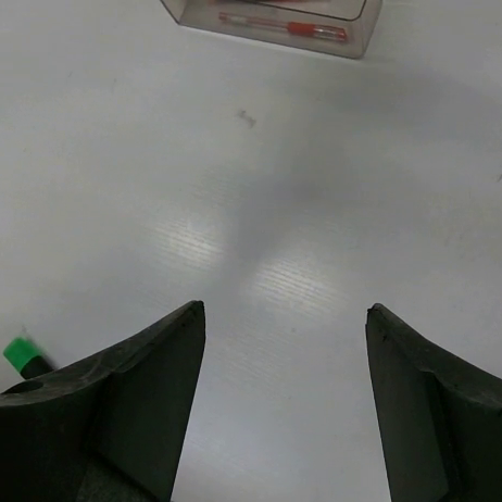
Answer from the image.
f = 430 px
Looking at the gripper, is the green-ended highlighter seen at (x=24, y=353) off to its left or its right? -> left
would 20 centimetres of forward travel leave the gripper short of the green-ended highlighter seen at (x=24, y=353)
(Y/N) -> N.
